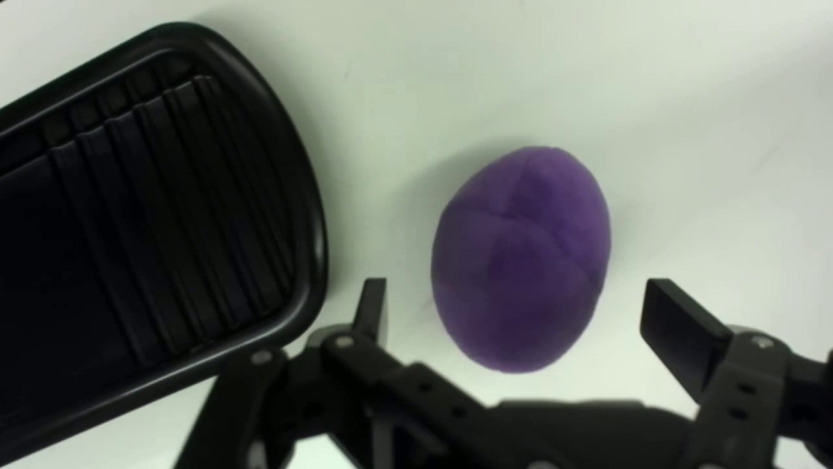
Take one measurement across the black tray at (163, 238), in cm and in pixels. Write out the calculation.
Actual size ~ 15.2 cm
Edges: (55, 81), (185, 385)
Size in pixels = sqrt((185 - 55)**2 + (385 - 81)**2) = 331 px
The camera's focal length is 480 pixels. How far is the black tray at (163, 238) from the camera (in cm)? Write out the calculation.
Distance from the camera = focal length * actual size / size in pixels = 480 * 15.2 / 331 = 22.0 cm
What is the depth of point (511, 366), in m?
0.175
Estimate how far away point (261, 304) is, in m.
0.238
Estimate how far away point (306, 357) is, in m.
0.118
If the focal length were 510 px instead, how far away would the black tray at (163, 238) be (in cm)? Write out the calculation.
Distance from the camera = focal length * actual size / size in pixels = 510 * 15.2 / 331 = 23.4 cm
